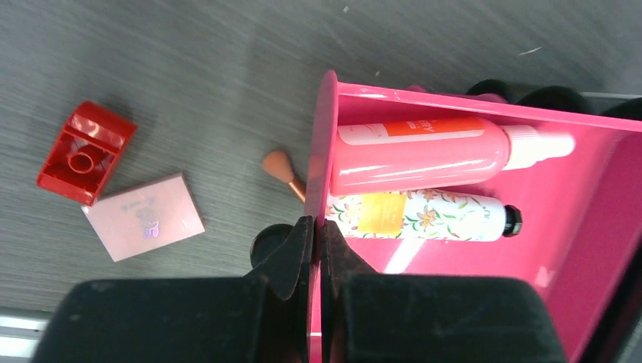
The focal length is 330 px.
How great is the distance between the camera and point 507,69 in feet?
1.017

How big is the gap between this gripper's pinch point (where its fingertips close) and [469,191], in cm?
10.4

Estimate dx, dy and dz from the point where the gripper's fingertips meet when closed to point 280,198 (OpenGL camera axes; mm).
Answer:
(-33, 5, -140)

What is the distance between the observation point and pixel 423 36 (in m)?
0.274

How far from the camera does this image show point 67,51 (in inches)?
8.22

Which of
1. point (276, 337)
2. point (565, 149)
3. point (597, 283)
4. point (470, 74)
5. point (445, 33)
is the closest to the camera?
point (276, 337)

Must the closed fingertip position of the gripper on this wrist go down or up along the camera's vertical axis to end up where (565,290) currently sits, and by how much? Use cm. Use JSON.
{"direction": "down", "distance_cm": 5.3}

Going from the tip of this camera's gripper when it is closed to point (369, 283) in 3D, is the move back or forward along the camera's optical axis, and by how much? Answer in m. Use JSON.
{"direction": "back", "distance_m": 0.116}

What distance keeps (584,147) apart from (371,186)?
0.146 m

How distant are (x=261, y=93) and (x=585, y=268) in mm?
251

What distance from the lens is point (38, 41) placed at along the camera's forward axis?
0.203 meters

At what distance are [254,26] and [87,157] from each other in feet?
0.465

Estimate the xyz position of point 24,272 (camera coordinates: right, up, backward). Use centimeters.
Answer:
(-22.8, -6.8, -24.9)

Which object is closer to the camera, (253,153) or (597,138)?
(597,138)

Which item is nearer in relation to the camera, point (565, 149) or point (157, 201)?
point (565, 149)

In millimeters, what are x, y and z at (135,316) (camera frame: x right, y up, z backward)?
(-18, -13, -31)

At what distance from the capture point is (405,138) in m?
0.147

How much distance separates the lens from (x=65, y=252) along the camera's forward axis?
0.253 metres

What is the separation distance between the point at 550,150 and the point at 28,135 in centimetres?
32.4

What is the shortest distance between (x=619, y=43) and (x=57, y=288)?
576mm

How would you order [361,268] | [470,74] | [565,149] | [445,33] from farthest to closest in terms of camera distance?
[470,74], [445,33], [565,149], [361,268]

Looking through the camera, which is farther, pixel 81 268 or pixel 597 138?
pixel 81 268

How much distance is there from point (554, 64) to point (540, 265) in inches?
8.70

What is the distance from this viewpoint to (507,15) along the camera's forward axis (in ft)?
0.951

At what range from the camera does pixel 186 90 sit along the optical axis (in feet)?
0.778

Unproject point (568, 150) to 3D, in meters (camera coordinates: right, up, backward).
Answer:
(0.137, 0.018, -0.179)

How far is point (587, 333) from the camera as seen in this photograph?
0.200 metres
